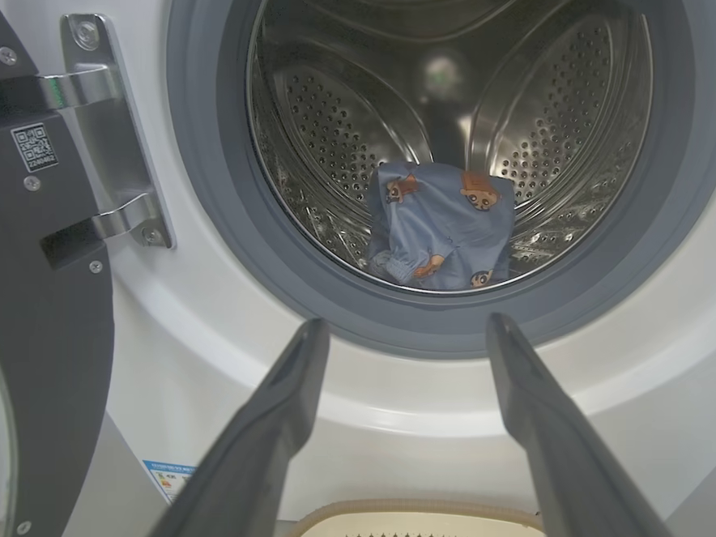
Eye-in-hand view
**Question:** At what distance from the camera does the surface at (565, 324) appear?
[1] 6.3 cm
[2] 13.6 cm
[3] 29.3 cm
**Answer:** 3

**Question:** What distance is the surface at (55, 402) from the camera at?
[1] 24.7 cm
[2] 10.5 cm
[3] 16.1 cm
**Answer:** 1

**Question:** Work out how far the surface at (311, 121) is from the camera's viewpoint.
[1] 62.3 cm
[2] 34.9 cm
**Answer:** 1

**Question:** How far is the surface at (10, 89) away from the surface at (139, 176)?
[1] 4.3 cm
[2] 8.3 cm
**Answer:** 2

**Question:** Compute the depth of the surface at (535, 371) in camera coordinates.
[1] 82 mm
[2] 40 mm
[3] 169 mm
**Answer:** 1

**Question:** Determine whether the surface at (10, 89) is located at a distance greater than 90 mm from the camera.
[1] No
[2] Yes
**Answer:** 2

